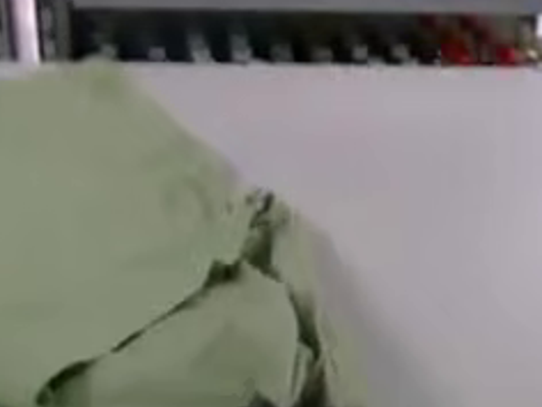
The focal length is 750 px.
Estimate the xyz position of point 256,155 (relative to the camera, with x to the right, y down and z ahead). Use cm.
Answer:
(-0.9, -3.0, 48.2)

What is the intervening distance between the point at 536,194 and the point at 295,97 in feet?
0.626

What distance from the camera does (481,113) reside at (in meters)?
0.567

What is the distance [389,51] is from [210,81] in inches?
32.72

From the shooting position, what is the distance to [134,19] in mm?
1330

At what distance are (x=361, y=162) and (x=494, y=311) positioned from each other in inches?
6.14

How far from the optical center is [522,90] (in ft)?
2.027

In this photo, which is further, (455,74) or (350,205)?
(455,74)

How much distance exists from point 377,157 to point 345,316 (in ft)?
0.556

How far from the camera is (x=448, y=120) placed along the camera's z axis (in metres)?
0.553

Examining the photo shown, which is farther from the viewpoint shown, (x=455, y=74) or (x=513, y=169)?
(x=455, y=74)

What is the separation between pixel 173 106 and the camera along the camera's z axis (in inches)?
21.11

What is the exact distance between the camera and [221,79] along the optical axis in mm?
582

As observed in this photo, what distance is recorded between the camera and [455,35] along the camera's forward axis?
1.359 metres

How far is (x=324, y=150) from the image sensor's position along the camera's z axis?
49.2cm

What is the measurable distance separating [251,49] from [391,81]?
0.748 m

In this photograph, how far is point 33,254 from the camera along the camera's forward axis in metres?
0.352

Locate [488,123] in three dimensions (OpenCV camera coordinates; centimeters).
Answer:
(15.8, -5.8, 55.4)

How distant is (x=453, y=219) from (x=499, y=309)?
82mm

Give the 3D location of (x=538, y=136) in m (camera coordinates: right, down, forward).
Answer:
(0.190, -0.047, 0.540)
